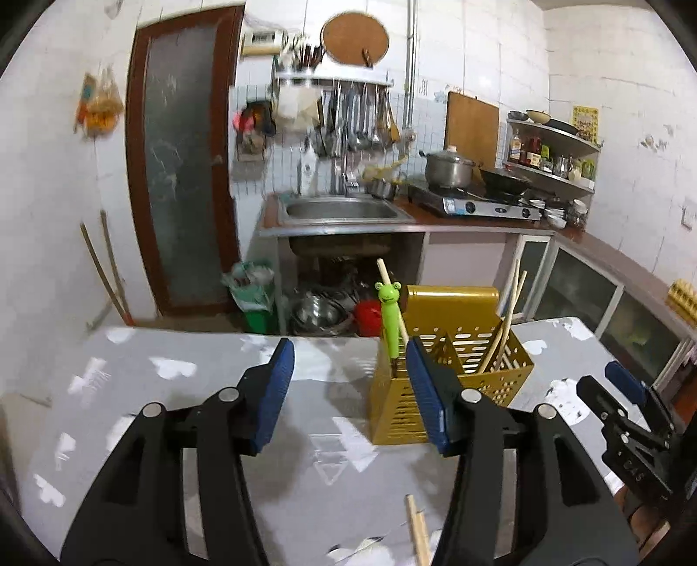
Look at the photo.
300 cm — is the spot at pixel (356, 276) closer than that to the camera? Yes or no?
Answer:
Yes.
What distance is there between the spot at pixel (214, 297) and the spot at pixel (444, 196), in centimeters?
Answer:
The spot at pixel (444, 196) lies at a distance from the spot at pixel (214, 297) of about 142.2 cm.
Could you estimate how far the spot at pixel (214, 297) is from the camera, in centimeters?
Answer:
The spot at pixel (214, 297) has a depth from the camera of 155.3 cm.
